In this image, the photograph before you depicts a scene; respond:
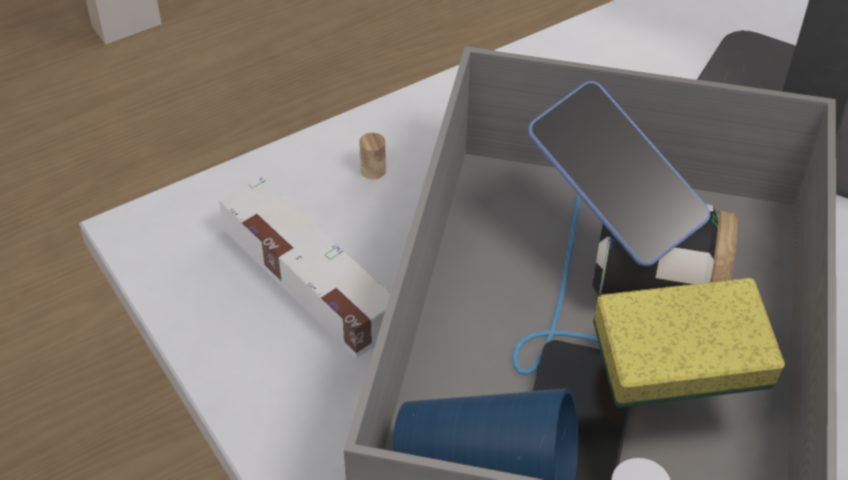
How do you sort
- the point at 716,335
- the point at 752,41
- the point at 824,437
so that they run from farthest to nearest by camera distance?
1. the point at 752,41
2. the point at 716,335
3. the point at 824,437

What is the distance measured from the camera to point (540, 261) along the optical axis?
41.30 inches

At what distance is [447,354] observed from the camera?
985 mm

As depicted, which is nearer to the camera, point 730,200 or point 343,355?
point 343,355

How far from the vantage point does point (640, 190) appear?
963 millimetres

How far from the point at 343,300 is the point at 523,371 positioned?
0.148 m

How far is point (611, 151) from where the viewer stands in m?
0.973

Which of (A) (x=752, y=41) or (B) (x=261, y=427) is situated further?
(A) (x=752, y=41)

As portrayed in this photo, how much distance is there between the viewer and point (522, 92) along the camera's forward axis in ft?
3.500

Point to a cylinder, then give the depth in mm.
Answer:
[372, 155], 1093 mm

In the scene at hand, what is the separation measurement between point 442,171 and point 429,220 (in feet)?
0.162

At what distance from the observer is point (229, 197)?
104.9 cm

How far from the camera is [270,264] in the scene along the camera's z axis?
1.027 m

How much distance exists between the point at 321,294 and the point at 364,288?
0.110 feet

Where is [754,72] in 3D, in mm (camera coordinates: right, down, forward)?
(312, -158, 1200)

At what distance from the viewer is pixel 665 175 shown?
0.967m

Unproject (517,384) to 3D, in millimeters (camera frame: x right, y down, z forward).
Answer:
(71, 110, 966)

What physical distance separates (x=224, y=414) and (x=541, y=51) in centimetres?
49.8

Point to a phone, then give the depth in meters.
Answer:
[619, 173], 0.967 meters
